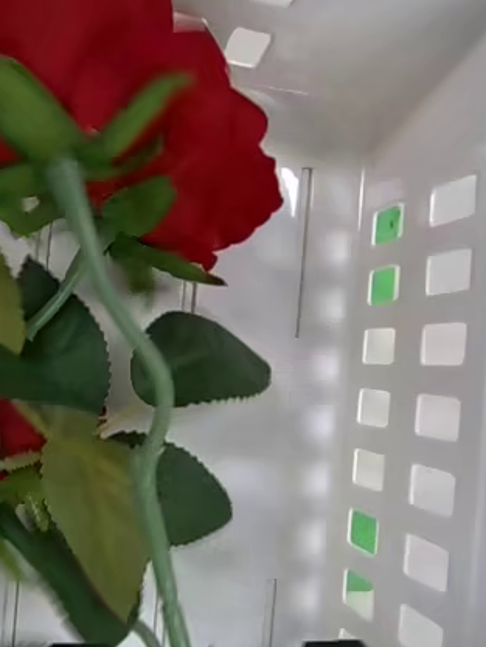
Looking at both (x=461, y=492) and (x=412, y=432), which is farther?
(x=412, y=432)

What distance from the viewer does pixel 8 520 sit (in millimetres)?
177

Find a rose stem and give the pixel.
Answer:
(148,511)

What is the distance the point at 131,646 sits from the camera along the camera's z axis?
0.779ft

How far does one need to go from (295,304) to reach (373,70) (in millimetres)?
97

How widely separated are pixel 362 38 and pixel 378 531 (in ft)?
0.607

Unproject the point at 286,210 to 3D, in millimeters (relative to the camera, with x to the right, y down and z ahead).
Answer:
(18, -49, 271)

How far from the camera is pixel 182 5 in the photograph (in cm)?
21.6

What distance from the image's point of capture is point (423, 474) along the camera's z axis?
8.66 inches

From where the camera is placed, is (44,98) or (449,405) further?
(449,405)

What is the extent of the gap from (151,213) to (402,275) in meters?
0.110

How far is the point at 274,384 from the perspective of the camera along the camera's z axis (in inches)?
10.45

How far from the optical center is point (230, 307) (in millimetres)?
262

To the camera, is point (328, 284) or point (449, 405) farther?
point (328, 284)

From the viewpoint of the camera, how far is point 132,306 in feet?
0.815

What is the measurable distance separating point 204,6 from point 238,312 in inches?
4.55

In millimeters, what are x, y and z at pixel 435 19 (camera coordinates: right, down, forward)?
(63, -101, 212)

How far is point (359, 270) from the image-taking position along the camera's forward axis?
0.276 meters
